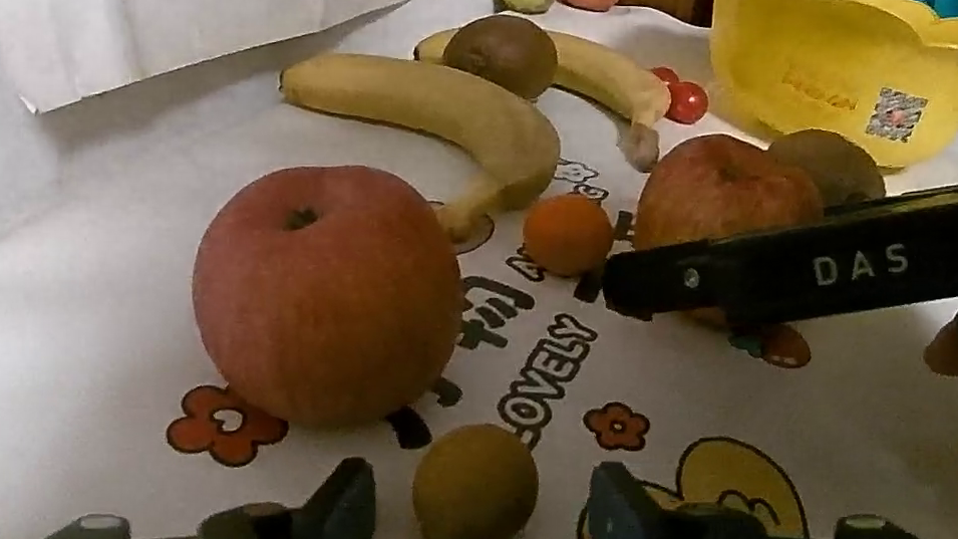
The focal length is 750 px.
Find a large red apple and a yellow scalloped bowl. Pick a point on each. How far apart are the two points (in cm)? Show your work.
Large red apple: pixel (326, 287), depth ≈ 16.0 cm
Yellow scalloped bowl: pixel (806, 47), depth ≈ 35.0 cm
Offset across the image ≈ 24.3 cm
Depth offset = 35.0 − 16.0 = 19.0 cm
Straight-line distance = √(offset across the image² + depth offset²) = √(24.3² + 19.0²) = 30.8 cm
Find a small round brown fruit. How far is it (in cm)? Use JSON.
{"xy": [511, 52], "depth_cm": 36.7}
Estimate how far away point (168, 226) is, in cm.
25.6
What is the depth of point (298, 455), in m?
0.179
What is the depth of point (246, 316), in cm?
16.2
